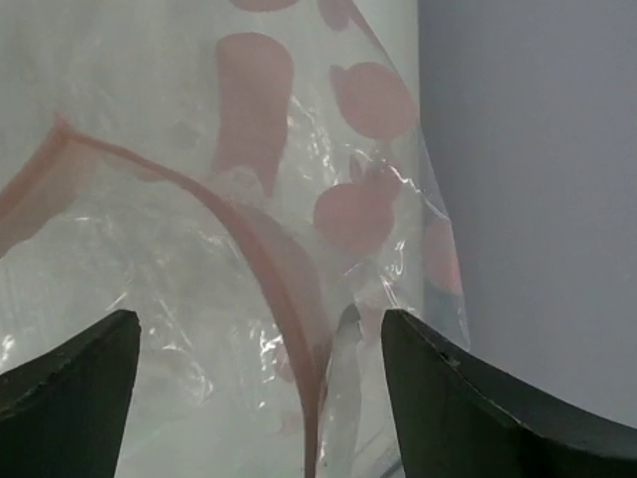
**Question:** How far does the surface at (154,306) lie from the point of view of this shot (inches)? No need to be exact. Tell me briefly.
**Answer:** The distance from the camera to the surface at (154,306) is 11 inches.

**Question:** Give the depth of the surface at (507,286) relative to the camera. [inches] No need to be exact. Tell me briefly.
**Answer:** The camera sees the surface at (507,286) at a depth of 19 inches.

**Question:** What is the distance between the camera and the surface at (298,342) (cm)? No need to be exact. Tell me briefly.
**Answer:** Measured from the camera, the surface at (298,342) is 36 centimeters away.

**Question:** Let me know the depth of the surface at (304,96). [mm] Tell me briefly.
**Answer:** The distance from the camera to the surface at (304,96) is 344 millimeters.

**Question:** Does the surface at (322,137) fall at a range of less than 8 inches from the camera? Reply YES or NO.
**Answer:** NO

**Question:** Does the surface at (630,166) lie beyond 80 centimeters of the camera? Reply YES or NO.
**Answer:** NO

